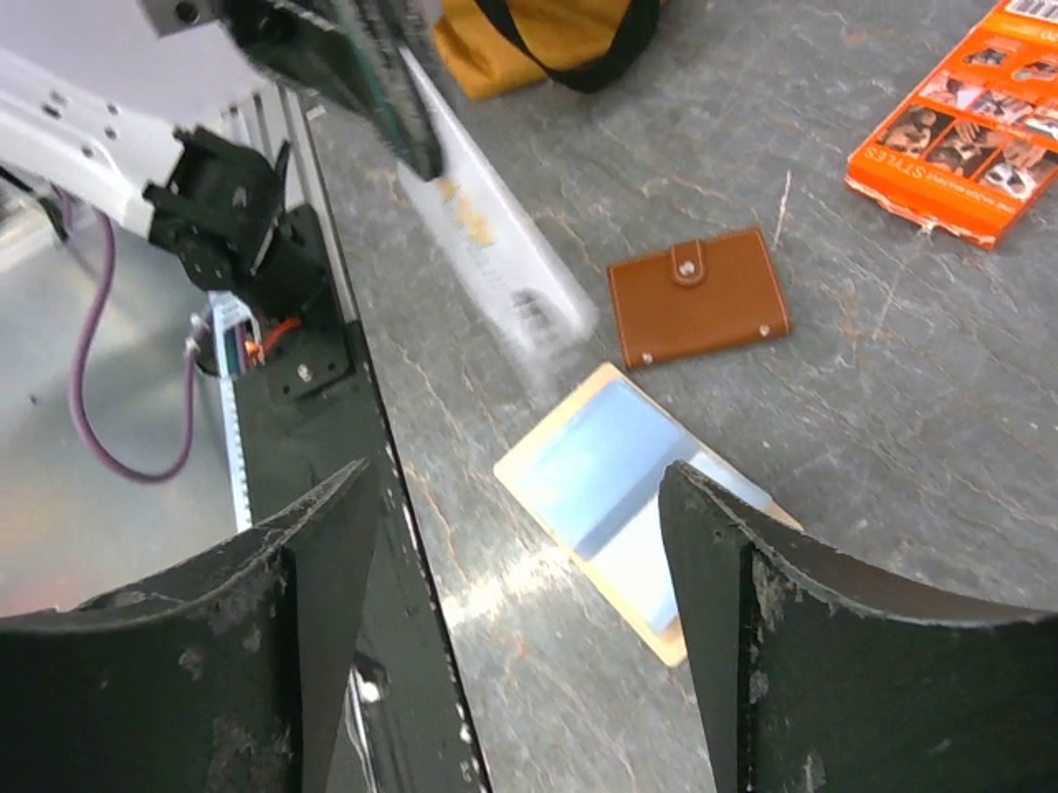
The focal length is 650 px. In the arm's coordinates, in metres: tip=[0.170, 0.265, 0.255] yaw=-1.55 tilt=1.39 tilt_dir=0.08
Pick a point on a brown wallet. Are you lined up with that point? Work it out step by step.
Brown wallet: pixel (703, 296)
Going straight down, the gripper lands at: (647, 630)
Error right in the picture ≈ 0.057 m
Error up in the picture ≈ 0.198 m
Picture right, in the arm's axes = (cos(yaw), sin(yaw)) = (cos(-1.55), sin(-1.55)) = (0.021, -1.000)
Picture up, in the arm's axes = (-sin(yaw), cos(yaw)) = (1.000, 0.021)
Move = error right × picture right + error up × picture up = 0.057 × (0.021, -1.000) + 0.198 × (1.000, 0.021) = (0.199, -0.053) m
Target = tip + move = (0.170, 0.265) + (0.199, -0.053) = (0.369, 0.212) m
Distance to move = √(0.199² + (-0.053)²) = 0.206 m
Lined up (within 0.02 m)? 0.206 ≥ 0.02, so no
